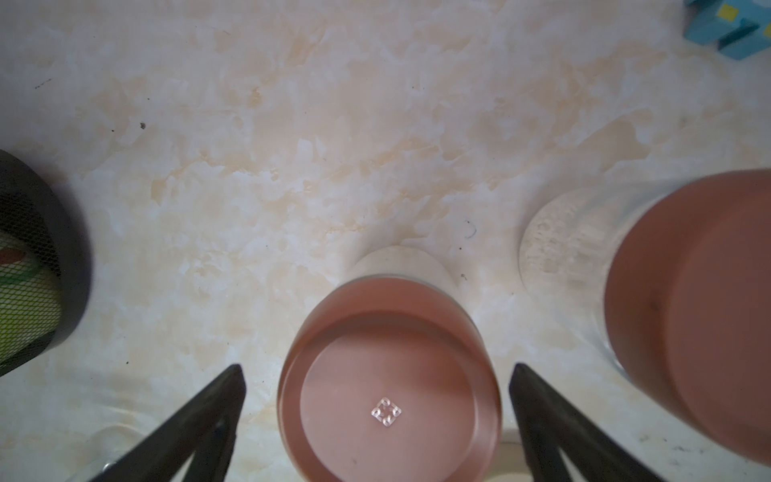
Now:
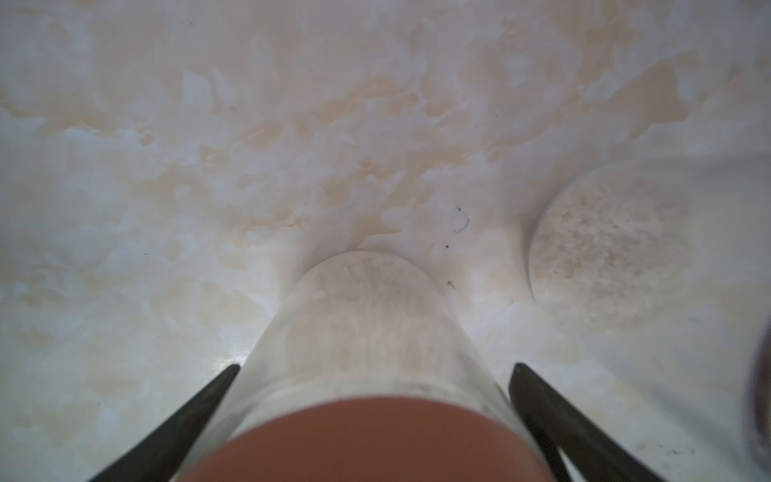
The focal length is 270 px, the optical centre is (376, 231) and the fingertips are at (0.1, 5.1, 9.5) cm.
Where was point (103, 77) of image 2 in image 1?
[256, 143]
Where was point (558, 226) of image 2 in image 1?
[536, 233]
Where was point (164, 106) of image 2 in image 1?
[286, 158]
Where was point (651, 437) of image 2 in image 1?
[654, 429]
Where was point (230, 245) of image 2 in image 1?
[316, 242]
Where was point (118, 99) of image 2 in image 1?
[262, 155]
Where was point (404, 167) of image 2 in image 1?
[429, 193]
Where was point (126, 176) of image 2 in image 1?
[261, 198]
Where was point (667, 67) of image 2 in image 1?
[625, 121]
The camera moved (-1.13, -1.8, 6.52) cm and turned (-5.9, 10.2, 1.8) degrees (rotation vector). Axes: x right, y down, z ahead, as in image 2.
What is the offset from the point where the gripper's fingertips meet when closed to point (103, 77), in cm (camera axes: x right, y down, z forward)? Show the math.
Match in image 1: (256, 143)
Lens distortion: small
With the camera's turn undone = (256, 143) rotated by (5.9, -10.2, -1.8) degrees = (182, 105)
Parallax in x = 182 − 103 = 79 px
Pixels from centre = 182 − 376 = -194 px
Depth = (focal length × move right − pixels from centre × move ahead) / parallax = (270 × (-1.13) − (-194) × 6.52) / 79 = (-305.1 − (-1264.88)) / 79 = 959.78 / 79 = 12.1 cm
Right of the camera ≈ -12.3 cm
Down from the camera ≈ -6.4 cm
From the fingertips = (right, down, depth) − fingertips = (-12.3, -6.4, 12.1) − (0.1, 5.1, 9.5) = (-12.4, -11.5, 2.6) cm
Between the fingers? no
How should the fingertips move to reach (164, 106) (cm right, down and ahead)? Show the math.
Match in image 1: (286, 158)
Lens distortion: small
With the camera's turn undone = (286, 158) rotated by (5.9, -10.2, -1.8) degrees = (221, 124)
Parallax in x = 221 − 164 = 57 px
Pixels from centre = 221 − 376 = -155 px
Depth = (focal length × move right − pixels from centre × move ahead) / parallax = (270 × (-1.13) − (-155) × 6.52) / 57 = (-305.1 − (-1010.6)) / 57 = 705.5 / 57 = 12.4 cm
Right of the camera ≈ -9.8 cm
Down from the camera ≈ -5.4 cm
From the fingertips = (right, down, depth) − fingertips = (-9.8, -5.4, 12.4) − (0.1, 5.1, 9.5) = (-9.9, -10.5, 2.9) cm
Between the fingers? no
